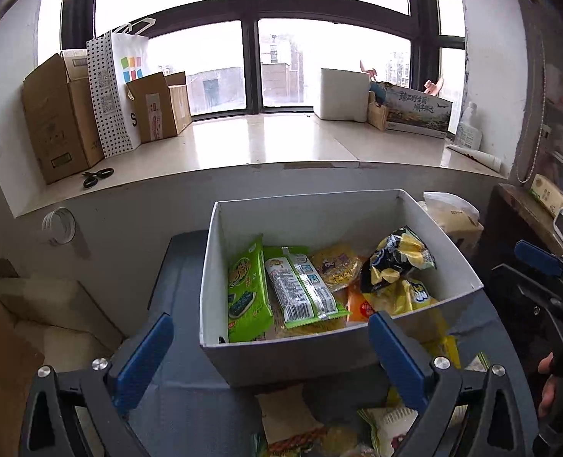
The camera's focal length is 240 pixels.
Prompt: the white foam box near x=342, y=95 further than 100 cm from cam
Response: Nope.

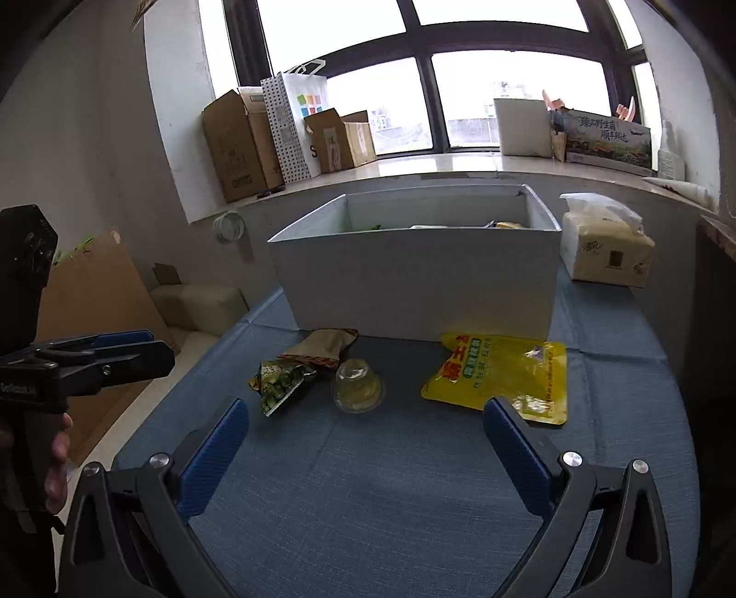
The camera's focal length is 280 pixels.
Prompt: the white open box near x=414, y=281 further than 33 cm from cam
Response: Nope.

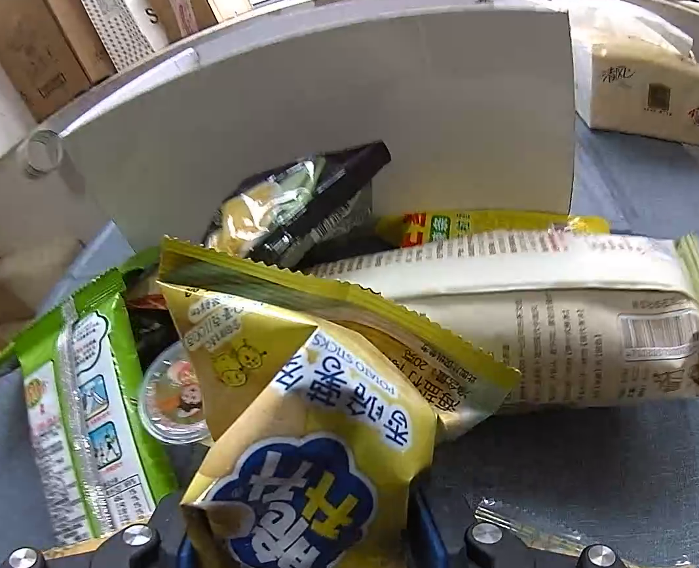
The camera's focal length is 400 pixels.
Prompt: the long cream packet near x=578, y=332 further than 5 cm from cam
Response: Yep.

